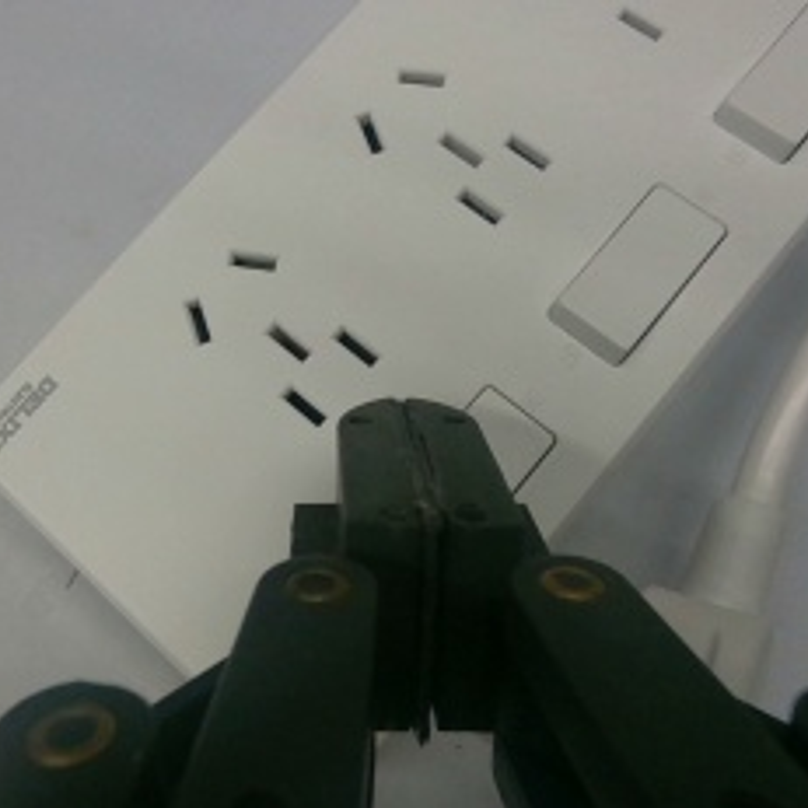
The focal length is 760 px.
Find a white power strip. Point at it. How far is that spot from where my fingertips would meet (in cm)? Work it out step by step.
Where the fingertips would meet: at (394, 463), depth ≈ 11.2 cm
White power strip: at (487, 222), depth ≈ 12.5 cm
Forward = object depth - fingertip depth = 12.5 - 11.2 = 1.3 cm
Right of the fingertips ≈ 1.6 cm
Down from the fingertips ≈ -3.9 cm
Total distance = √(forward² + right² + down²) = √(1.3² + 1.6² + (-3.9)²) = 4.4 cm
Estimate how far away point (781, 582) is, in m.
0.130
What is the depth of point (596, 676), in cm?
6.0
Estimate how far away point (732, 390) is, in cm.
13.9
